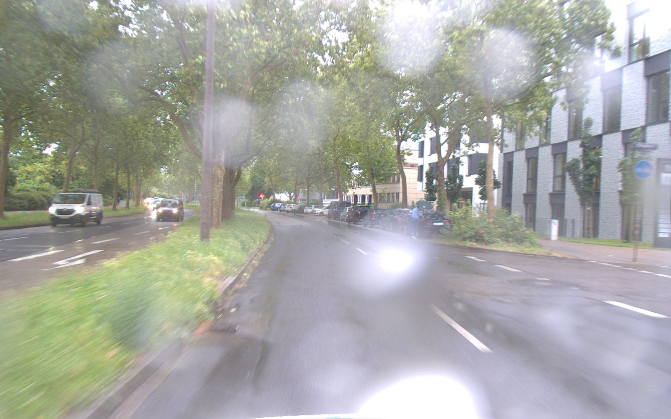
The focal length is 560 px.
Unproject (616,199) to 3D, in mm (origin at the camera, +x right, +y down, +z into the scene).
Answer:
(17047, -414, 34960)

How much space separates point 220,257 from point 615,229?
29.8m

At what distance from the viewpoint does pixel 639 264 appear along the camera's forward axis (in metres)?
16.8

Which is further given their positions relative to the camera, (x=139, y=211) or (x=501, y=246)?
(x=139, y=211)

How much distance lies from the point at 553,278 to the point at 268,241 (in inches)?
523

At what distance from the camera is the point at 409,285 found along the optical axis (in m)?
10.9

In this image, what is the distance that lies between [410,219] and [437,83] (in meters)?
6.66

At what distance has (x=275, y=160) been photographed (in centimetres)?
7868

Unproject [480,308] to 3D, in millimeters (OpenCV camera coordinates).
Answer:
(2184, 1530, 8873)

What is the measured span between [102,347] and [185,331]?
1466mm

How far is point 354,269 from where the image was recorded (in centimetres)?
1377

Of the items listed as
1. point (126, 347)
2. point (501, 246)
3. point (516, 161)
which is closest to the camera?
point (126, 347)

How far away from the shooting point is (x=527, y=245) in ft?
72.9

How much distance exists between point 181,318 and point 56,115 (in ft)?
132

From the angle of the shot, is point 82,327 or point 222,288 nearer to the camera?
point 82,327

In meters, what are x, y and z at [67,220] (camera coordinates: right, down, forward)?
(-15.97, 0.83, 33.03)

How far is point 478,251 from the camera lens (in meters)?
20.3

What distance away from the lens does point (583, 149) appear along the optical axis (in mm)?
31880

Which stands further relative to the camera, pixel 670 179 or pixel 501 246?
pixel 670 179

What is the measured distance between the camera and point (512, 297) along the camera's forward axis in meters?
10.1

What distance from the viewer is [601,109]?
3696cm

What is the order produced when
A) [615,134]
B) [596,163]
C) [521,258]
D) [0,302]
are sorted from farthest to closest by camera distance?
[615,134], [596,163], [521,258], [0,302]

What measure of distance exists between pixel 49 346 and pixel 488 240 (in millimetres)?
19816
